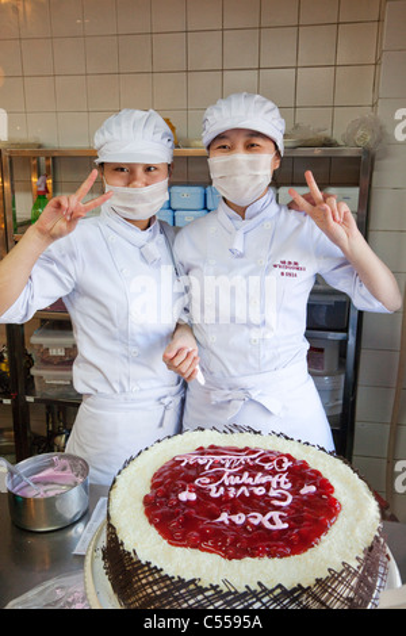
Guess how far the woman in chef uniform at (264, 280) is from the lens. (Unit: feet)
6.6 feet
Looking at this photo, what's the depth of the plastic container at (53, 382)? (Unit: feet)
9.9 feet
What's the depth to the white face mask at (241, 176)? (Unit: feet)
6.4 feet
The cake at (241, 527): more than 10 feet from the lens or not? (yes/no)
no
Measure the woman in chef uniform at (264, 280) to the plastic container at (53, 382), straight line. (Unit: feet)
4.2 feet
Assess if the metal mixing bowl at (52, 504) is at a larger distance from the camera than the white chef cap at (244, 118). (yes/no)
no
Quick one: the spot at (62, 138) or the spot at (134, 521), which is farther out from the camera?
the spot at (62, 138)
